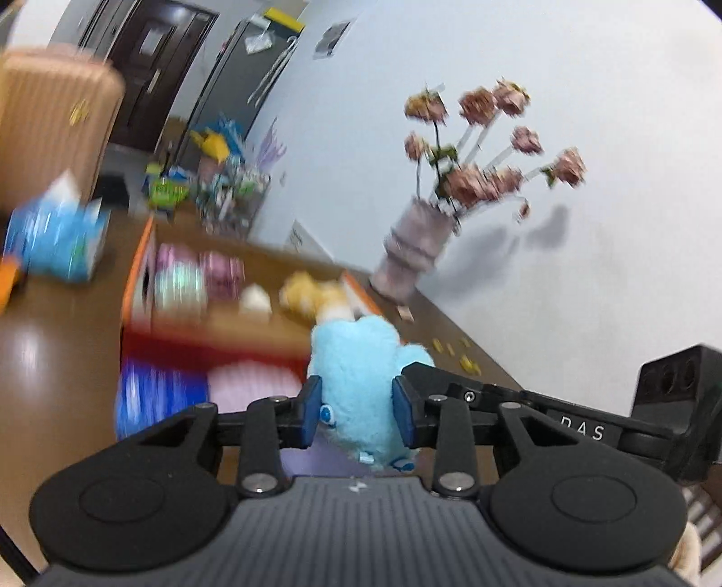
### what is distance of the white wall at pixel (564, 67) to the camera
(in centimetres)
68 centimetres

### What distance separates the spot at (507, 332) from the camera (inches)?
31 inches

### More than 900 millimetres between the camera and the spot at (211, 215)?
yep

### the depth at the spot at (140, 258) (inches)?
11 inches

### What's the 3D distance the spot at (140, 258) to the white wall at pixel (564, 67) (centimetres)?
111 centimetres

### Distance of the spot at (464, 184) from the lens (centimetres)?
55 centimetres

